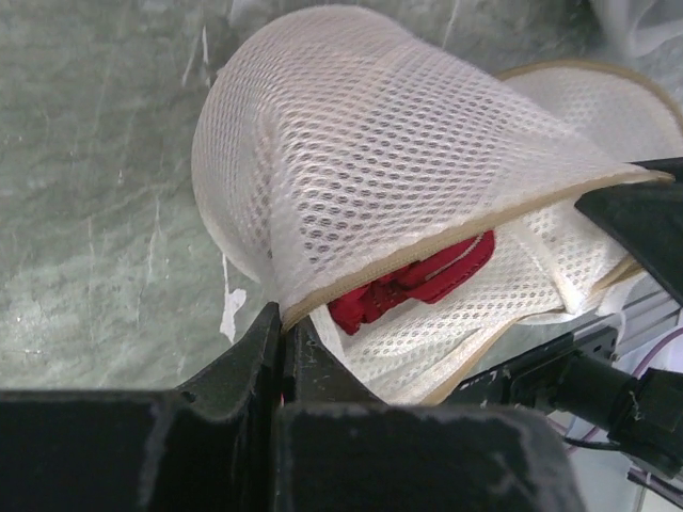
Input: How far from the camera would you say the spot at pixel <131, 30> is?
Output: 20.5 cm
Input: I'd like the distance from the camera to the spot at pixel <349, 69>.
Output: 17.7 cm
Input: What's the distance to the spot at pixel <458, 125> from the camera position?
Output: 16.2 cm
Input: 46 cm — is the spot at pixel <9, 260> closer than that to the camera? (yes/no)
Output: yes
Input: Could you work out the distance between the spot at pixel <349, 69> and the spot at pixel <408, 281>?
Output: 8.9 cm
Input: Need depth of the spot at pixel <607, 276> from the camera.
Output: 22.8 cm
